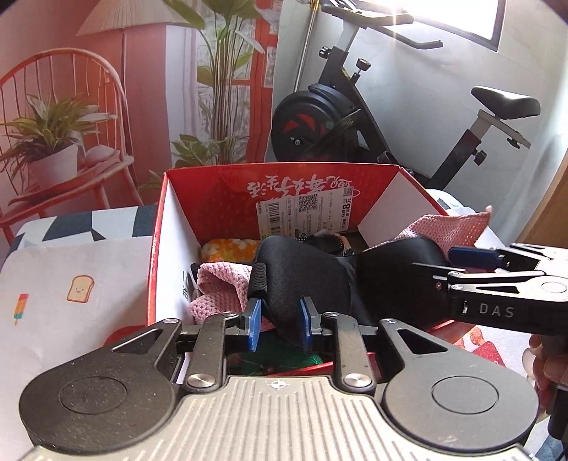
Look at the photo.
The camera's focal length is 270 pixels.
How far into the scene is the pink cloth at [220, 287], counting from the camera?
Approximately 20.0 centimetres.
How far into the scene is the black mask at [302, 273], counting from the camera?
Approximately 18.4 centimetres.
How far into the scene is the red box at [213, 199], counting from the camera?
Approximately 29.9 centimetres.
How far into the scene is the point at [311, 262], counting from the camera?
Approximately 19.6 centimetres.
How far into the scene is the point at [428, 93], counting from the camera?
Approximately 85.7 centimetres.
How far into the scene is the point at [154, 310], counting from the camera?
Approximately 15.1 centimetres.
